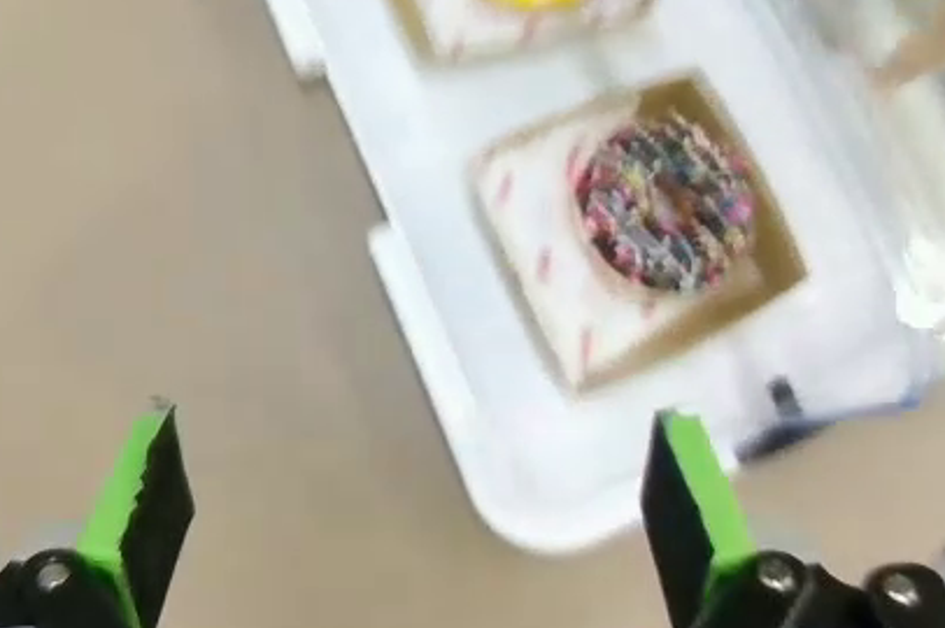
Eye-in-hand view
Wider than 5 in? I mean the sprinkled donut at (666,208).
no
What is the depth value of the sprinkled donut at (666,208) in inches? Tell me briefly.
From the lens, the sprinkled donut at (666,208) is about 16.0 in away.
